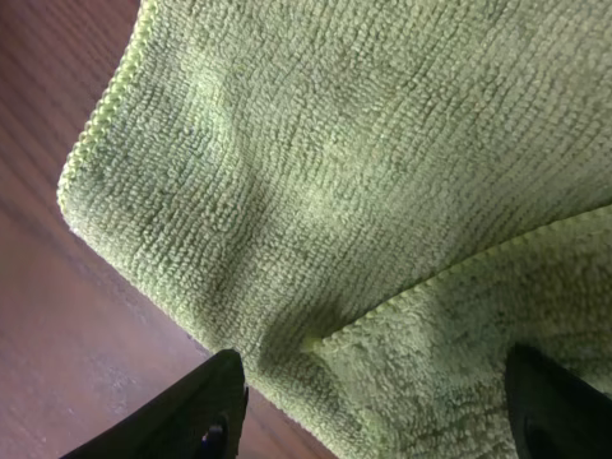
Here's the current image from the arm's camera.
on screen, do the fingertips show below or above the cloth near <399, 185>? The fingertips appear below the cloth near <399, 185> in the camera image.
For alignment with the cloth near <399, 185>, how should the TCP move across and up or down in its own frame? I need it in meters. Shift 0.01 m to the right and 0.04 m up.
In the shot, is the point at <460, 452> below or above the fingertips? In the shot, the point at <460, 452> is below the fingertips.
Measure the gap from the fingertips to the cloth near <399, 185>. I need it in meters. The gap is 0.05 m.
